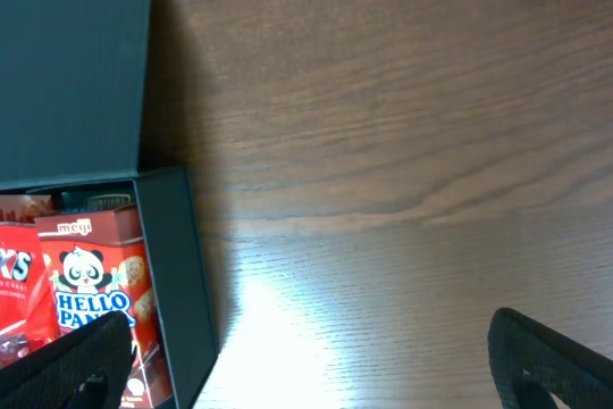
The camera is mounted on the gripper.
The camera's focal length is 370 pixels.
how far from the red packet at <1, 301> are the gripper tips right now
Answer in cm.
Distance is 29.3cm.
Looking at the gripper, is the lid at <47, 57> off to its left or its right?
That's left.
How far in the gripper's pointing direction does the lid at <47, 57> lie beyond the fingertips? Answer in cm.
20.7cm ahead.
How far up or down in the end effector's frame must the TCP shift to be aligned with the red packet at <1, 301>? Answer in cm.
It's 11.1cm down in the gripper's frame.
